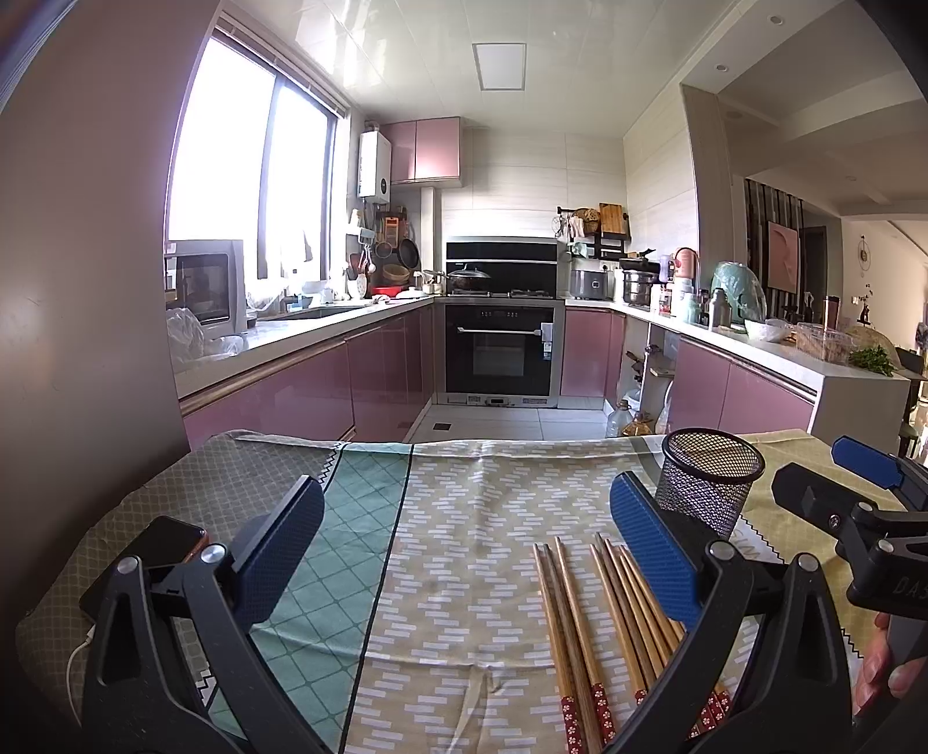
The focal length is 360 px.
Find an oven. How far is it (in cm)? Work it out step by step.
Position in the image: (500, 349)
Endpoints: (437, 349), (562, 354)
Span in pixels = sqrt((562 - 437)^2 + (354 - 349)^2) = 125 px
True span ≈ 88.1 cm
Distance = focal length * true span / span in pixels = 360 * 88.1 / 125 = 253.7 cm
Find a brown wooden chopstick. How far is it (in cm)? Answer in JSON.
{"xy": [587, 653], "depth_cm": 16.2}
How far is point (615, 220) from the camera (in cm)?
258.4
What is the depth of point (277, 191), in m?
1.573
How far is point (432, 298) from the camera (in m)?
2.363
